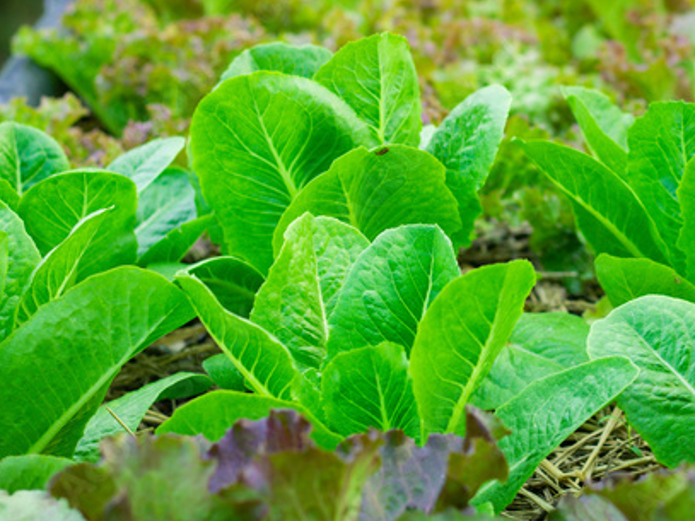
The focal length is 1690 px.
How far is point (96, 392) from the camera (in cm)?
90.5
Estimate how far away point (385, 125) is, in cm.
106.3
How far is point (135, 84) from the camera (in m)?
1.333
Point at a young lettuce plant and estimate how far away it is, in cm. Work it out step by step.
Pixel: (397, 345)
Edge pixels: (195, 311), (632, 376)
Apparent span = sqrt((632 - 195)^2 + (376 - 311)^2) = 442 px
Real span ≈ 23.4 cm
Distance = focal length * real span / apparent span = 1690 * 23.4 / 442 = 89.5 cm
